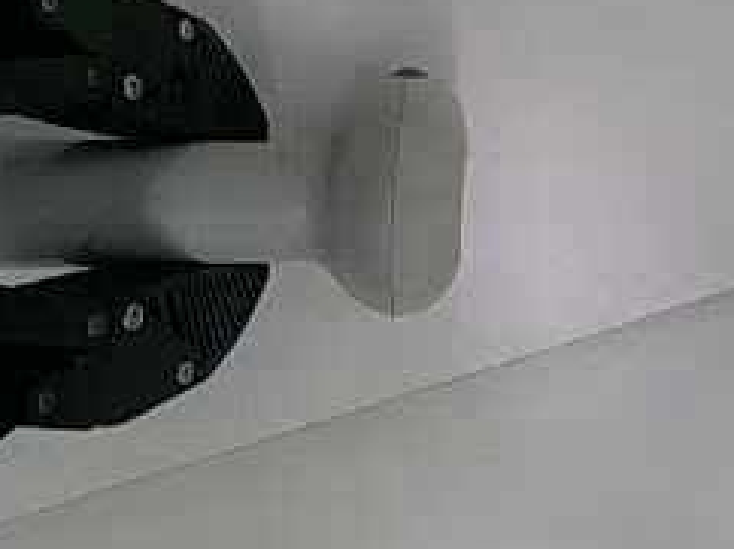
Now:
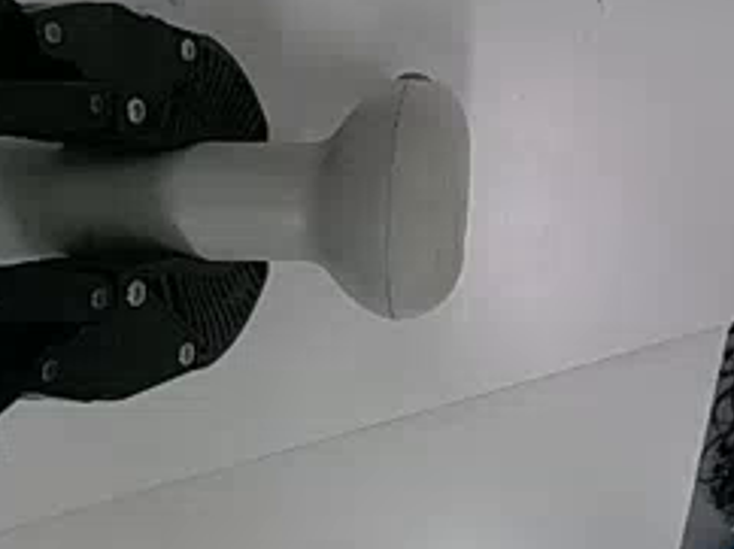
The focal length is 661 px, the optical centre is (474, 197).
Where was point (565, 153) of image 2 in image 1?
[681, 75]
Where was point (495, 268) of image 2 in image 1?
[626, 192]
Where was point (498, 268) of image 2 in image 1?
[629, 192]
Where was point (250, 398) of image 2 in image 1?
[413, 326]
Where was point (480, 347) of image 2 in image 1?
[616, 276]
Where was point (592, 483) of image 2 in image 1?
[708, 443]
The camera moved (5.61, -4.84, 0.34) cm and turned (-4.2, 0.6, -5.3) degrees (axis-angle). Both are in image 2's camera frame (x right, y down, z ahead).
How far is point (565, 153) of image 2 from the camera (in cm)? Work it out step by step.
Same point in image 1: (681, 75)
Lens distortion: small
Corrected for the turn = (681, 75) rotated by (4.2, -0.6, 5.3) degrees = (689, 44)
Shift in x = 689 - 565 = 124 px
Pixels from centre = 689 - 474 = 215 px
Depth = (focal length * move right - pixels from centre * move ahead) / shift = (661 * 5.61 - 215 * 0.34) / 124 = (3708.21 - 73.1) / 124 = 3635.11 / 124 = 29.3 cm
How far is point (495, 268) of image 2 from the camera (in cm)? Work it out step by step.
Same point in image 1: (626, 192)
Lens distortion: small
Corrected for the turn = (626, 192) rotated by (4.2, -0.6, 5.3) degrees = (621, 157)
Shift in x = 621 - 495 = 126 px
Pixels from centre = 621 - 474 = 147 px
Depth = (focal length * move right - pixels from centre * move ahead) / shift = (661 * 5.61 - 147 * 0.34) / 126 = (3708.21 - 49.98) / 126 = 3658.23 / 126 = 29.0 cm
